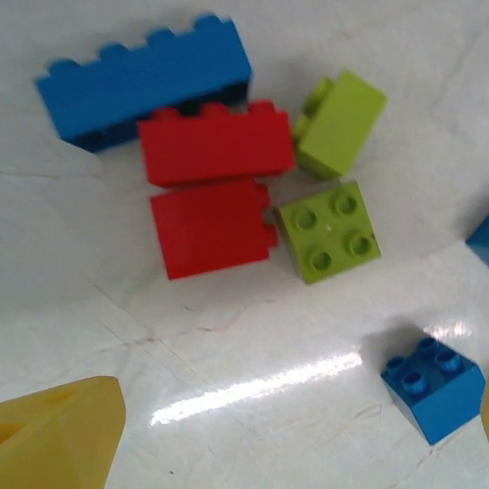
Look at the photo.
**Question:** Splitting the image down the middle and listing items per half, on which half's list, right or left, does the blue lego at (95, 101) not appear?
**Answer:** right

**Question:** On a round trip from its current spot to the blue lego at (95, 101) and back, does the gripper's return leg head left in the camera view?
**Answer:** no

